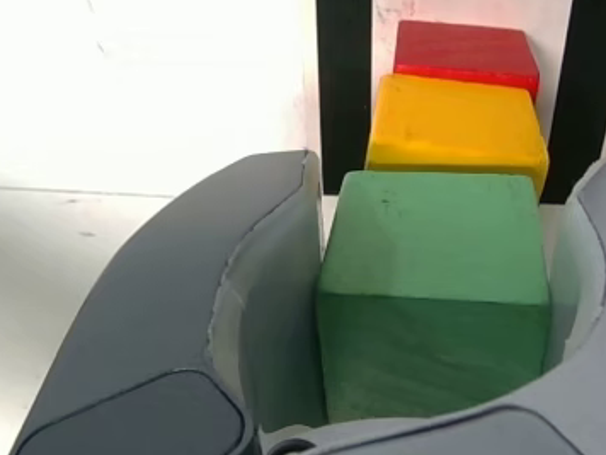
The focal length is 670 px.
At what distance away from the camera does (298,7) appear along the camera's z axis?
0.706ft

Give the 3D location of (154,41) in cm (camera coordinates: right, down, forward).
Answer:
(-5.1, -6.4, 23.0)

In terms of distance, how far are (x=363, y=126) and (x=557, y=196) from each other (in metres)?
0.075

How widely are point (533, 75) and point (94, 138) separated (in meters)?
0.163

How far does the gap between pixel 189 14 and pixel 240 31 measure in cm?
1.8

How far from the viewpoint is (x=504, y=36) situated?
20.2 centimetres

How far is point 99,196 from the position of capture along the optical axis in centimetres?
27.1

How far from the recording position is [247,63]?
9.00 inches

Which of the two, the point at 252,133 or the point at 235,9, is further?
the point at 252,133

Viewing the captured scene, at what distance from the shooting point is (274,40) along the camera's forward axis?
0.730ft

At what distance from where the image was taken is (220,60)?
0.230 m

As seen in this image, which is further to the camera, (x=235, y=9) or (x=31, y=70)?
(x=31, y=70)

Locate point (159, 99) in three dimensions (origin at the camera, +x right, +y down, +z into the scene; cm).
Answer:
(-5.2, -4.6, 24.2)

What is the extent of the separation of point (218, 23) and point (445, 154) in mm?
107

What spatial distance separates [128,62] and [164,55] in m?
0.014

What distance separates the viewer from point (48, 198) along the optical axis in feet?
0.904

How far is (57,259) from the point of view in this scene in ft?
0.965

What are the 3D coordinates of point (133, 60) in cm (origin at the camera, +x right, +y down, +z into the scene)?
(-6.0, -5.9, 23.5)

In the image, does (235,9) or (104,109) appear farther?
(104,109)

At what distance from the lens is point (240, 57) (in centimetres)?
22.8
